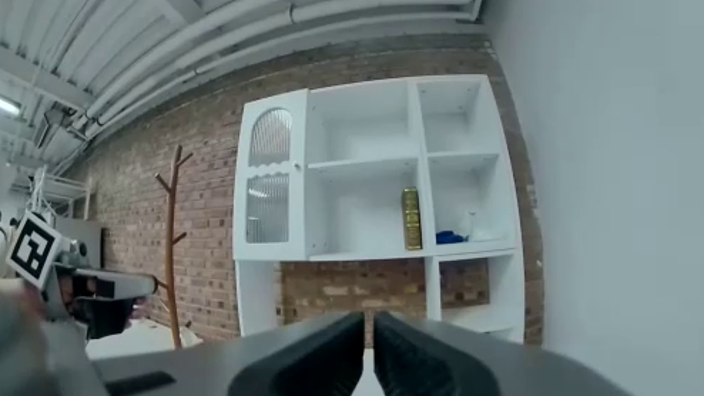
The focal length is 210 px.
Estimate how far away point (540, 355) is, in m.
0.048
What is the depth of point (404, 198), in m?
0.784
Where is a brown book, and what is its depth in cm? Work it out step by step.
Pixel: (412, 218)
Endpoints: (409, 188), (413, 249)
Span in the image = √((413 - 409)² + (249 - 188)²) = 61 px
Actual span ≈ 21.6 cm
Distance from the camera = focal length × actual span / span in the image = 210 × 21.6 / 61 = 74.4 cm
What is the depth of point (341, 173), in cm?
81.4
